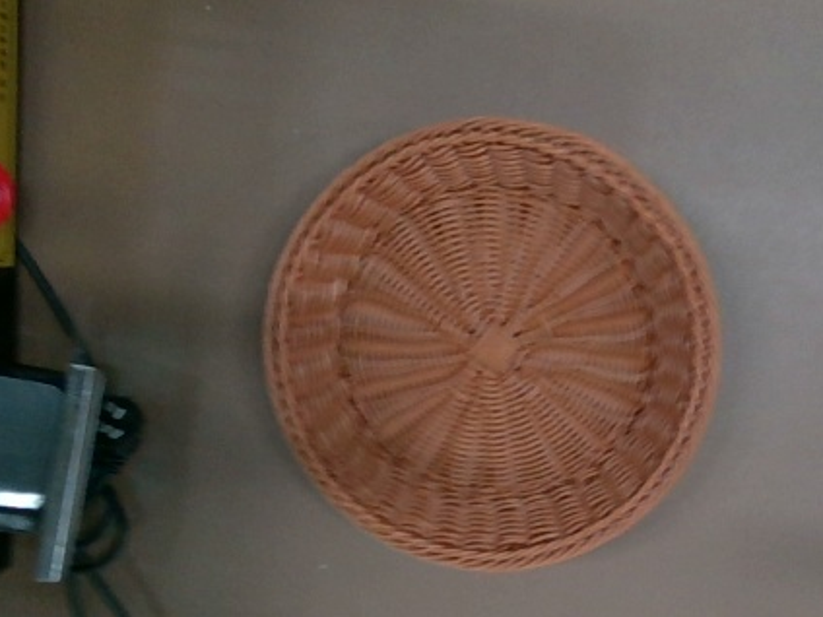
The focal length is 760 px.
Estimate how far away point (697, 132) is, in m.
0.507
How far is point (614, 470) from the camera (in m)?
0.533
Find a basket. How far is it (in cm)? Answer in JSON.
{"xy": [492, 319], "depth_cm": 52.5}
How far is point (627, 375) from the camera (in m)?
0.530
